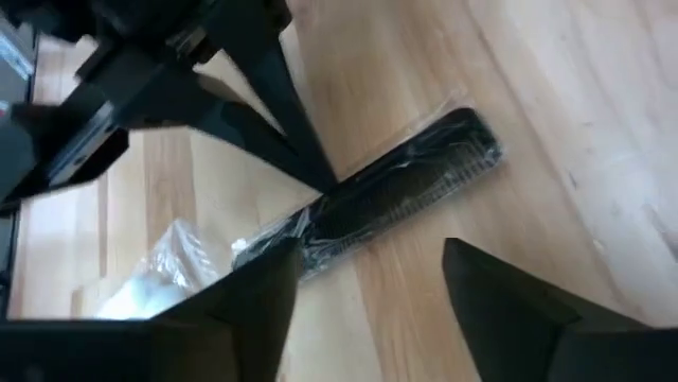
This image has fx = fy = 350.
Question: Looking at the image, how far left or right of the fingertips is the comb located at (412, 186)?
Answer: Estimate: 15 mm right.

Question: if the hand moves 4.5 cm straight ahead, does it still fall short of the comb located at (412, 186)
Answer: nope

